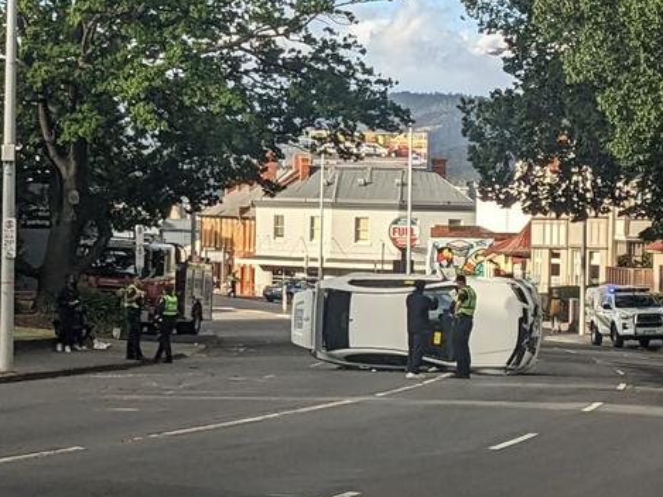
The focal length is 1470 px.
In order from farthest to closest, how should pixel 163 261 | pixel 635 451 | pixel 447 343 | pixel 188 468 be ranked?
pixel 163 261 > pixel 447 343 > pixel 635 451 > pixel 188 468

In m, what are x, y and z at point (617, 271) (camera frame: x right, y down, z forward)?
(15.52, 1.27, 79.93)

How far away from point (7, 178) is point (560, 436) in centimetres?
1203

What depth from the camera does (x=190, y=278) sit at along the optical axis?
52.7 metres

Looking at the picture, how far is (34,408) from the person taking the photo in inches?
797

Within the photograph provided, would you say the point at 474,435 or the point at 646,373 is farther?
the point at 646,373

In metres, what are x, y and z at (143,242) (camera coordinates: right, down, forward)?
(-5.92, -0.20, 46.10)

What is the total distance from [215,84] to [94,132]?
3315 millimetres

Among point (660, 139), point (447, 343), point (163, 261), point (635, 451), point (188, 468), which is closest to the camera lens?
point (188, 468)

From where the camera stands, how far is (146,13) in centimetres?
3819

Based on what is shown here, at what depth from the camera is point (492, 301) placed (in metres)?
29.5

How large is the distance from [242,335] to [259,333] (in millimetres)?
1718

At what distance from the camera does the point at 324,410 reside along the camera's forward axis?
2070 cm

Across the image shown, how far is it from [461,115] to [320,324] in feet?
83.1

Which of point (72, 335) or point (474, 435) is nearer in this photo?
point (474, 435)

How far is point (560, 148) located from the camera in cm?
4944

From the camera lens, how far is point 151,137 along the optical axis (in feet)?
138

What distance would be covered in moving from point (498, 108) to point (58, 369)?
1030 inches

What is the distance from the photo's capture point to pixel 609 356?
4407cm

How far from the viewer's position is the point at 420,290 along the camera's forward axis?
1113 inches

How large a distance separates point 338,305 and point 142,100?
9.16 metres

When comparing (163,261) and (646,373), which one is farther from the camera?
(163,261)

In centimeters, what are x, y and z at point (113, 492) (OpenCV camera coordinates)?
(-182, 204, 1220)
